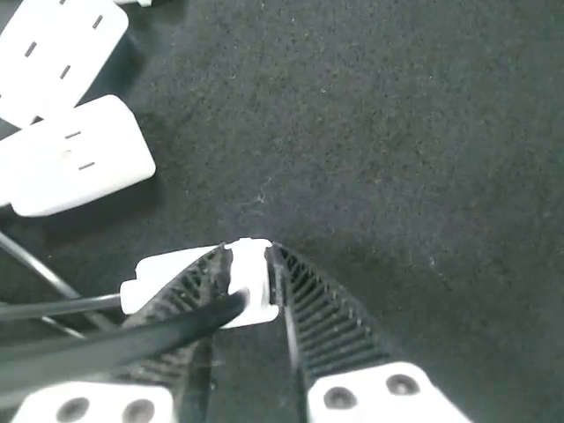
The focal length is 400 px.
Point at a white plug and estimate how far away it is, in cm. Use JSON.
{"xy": [86, 153], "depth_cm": 13.9}
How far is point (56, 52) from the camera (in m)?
0.14
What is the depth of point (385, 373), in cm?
7.8
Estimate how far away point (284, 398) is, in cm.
16.0
